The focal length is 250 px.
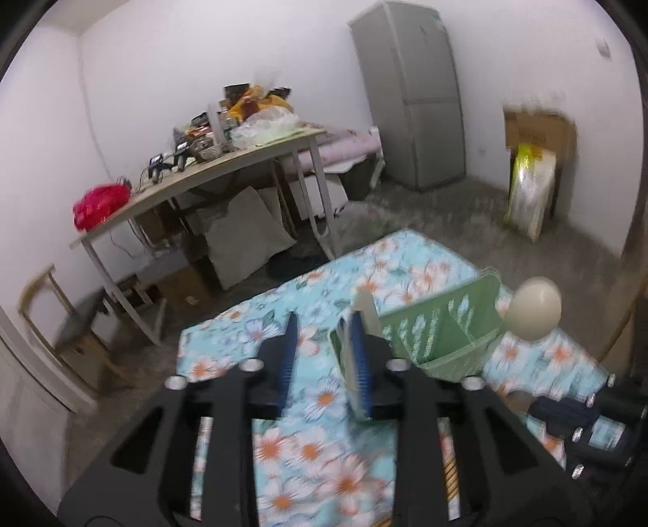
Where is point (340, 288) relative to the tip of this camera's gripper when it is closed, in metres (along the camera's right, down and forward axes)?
(0.025, 0.016, 0.296)

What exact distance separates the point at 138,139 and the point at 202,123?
664 millimetres

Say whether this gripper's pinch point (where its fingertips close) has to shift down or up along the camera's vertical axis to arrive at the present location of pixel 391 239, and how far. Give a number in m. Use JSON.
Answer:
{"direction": "up", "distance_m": 0.075}

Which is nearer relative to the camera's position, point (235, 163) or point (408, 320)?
point (408, 320)

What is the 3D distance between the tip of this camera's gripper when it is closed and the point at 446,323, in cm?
17.1

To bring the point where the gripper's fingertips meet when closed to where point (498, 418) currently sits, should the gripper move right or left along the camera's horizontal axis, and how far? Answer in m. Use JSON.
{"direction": "right", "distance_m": 0.051}

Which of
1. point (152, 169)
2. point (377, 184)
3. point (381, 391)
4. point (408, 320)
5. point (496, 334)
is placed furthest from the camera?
point (377, 184)

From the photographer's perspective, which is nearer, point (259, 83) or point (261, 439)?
point (261, 439)

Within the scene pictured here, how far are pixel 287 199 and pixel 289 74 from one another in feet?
3.682

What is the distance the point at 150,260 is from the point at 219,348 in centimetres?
98.0

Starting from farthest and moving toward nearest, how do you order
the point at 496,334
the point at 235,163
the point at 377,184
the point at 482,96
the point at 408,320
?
the point at 377,184, the point at 482,96, the point at 235,163, the point at 408,320, the point at 496,334

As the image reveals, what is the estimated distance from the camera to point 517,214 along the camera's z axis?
1153 mm

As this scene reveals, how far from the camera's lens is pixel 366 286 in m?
0.419

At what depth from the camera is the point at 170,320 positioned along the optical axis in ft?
4.051

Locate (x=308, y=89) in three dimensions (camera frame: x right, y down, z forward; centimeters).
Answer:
(-14.8, -143.7, 177.0)

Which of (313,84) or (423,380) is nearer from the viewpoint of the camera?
(423,380)

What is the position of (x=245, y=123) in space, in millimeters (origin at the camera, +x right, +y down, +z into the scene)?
(-328, -552, 875)

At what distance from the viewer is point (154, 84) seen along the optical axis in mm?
1309

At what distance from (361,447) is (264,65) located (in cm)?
230.2

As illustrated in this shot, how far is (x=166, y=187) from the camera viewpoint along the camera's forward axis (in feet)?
2.489

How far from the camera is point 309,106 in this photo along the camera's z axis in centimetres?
184.8

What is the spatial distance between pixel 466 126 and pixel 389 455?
95.40 inches

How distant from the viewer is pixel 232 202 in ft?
4.569

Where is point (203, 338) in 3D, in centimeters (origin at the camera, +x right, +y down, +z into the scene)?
(-23.1, 15.1, 41.1)

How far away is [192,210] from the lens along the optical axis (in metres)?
1.637

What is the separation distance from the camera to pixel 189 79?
4.634 ft

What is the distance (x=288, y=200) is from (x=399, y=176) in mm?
1018
